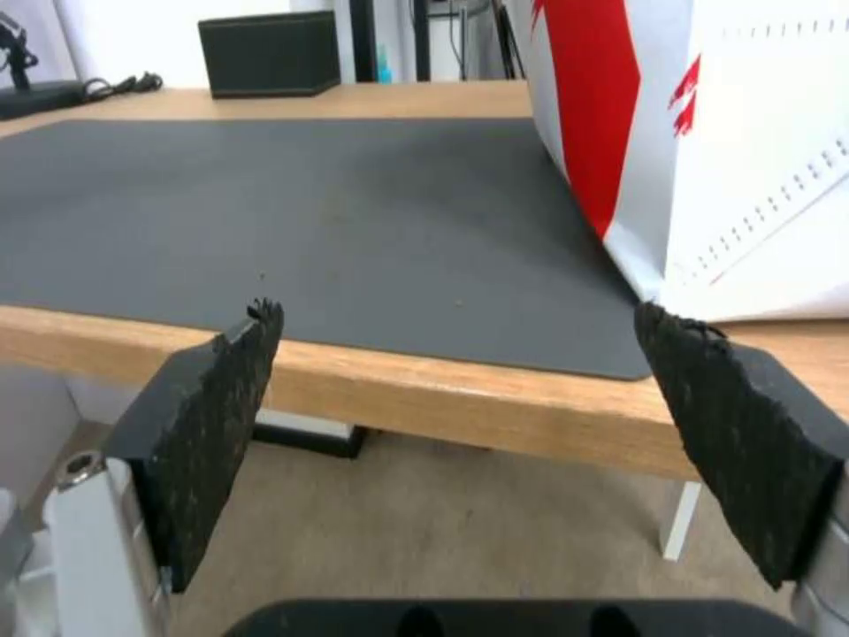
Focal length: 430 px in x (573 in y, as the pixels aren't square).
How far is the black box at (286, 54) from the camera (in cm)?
74.9
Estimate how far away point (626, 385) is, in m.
0.210
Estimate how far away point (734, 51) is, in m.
0.183
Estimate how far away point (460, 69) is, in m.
1.851
